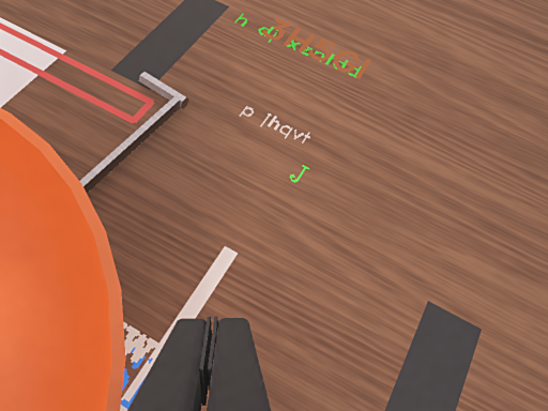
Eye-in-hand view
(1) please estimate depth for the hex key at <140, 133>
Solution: 196 millimetres
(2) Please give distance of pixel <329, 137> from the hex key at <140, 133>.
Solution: 79 millimetres
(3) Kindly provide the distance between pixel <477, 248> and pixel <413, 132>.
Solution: 59 millimetres
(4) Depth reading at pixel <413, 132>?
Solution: 216 millimetres
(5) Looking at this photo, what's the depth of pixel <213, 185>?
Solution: 193 millimetres
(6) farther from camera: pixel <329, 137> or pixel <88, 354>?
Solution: Pixel <329, 137>
